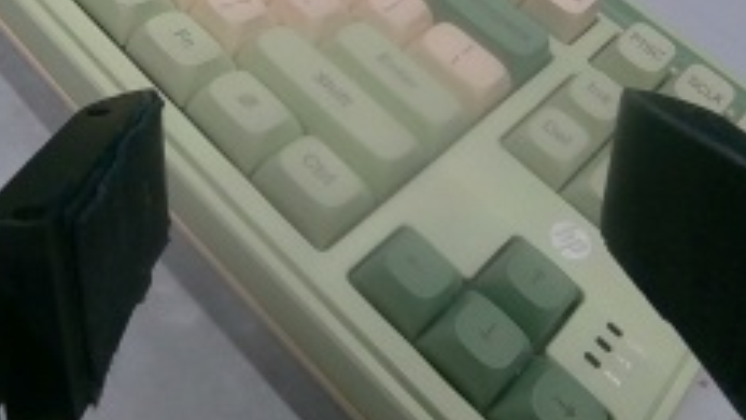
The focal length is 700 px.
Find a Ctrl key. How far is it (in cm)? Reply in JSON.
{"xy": [305, 179], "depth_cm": 15.2}
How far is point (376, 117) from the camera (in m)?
0.17
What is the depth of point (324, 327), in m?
0.14
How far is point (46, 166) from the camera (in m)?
0.08
